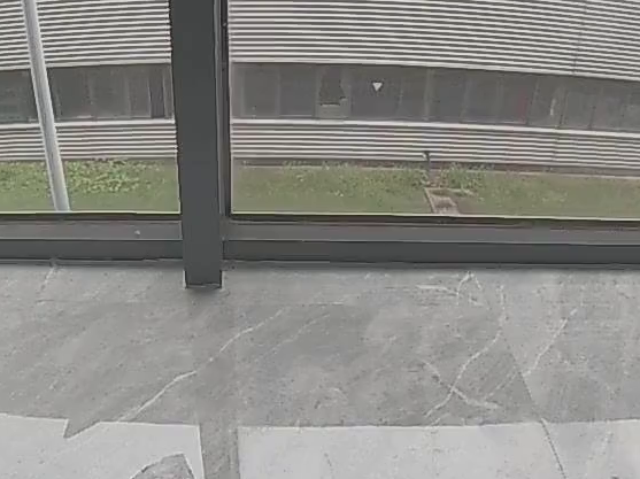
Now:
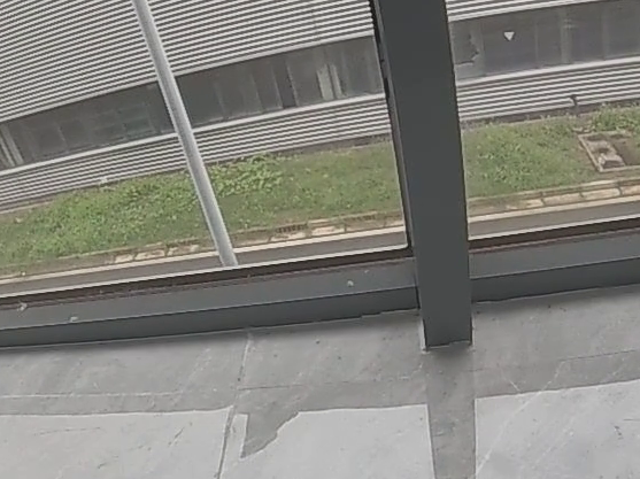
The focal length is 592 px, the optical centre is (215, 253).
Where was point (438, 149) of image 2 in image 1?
[201, 128]
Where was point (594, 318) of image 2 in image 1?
[318, 281]
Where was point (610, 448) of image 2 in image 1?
[304, 363]
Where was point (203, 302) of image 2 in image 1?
[22, 234]
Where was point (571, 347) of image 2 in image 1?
[294, 297]
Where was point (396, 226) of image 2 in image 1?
[180, 194]
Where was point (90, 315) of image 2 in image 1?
out of view
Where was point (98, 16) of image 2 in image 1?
out of view
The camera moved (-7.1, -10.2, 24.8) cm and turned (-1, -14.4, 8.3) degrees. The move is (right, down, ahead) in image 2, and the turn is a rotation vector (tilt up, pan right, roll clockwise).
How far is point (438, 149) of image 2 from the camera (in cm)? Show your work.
Match in image 1: (201, 128)
Lens distortion: too large to triangulate
Depth ~ 61.5 cm
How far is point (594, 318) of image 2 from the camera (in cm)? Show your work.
Match in image 1: (318, 281)
Lens distortion: too large to triangulate
Depth ~ 71.4 cm
